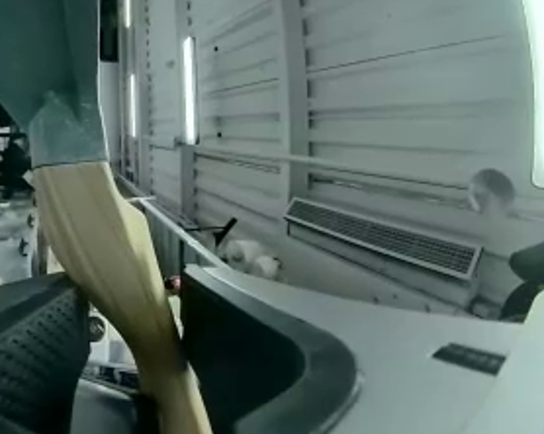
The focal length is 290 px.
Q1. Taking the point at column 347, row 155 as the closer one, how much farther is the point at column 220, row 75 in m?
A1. 0.98

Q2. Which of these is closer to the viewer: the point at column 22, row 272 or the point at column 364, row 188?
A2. point at column 22, row 272

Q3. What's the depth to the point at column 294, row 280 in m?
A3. 2.38

